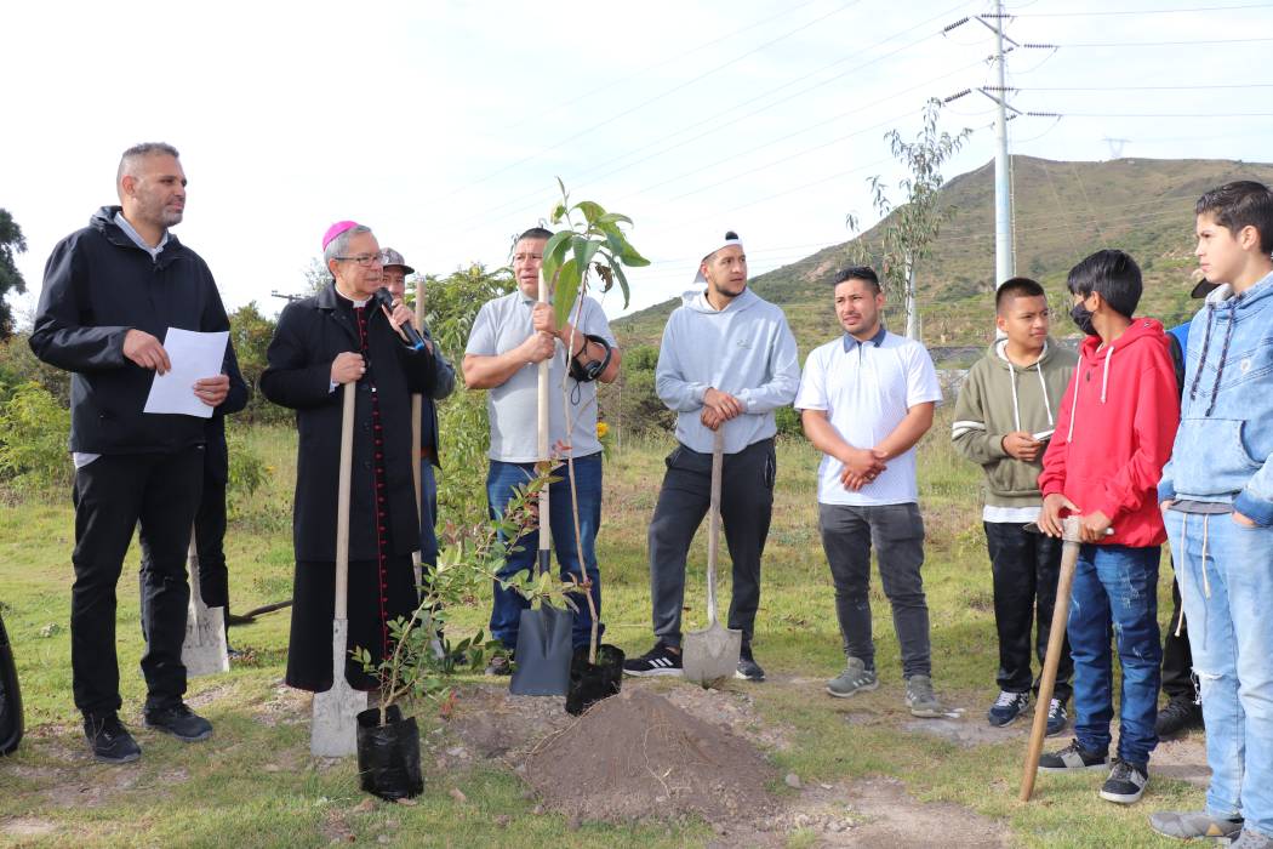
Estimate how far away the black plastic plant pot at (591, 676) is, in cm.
428.1
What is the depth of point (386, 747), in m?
3.535
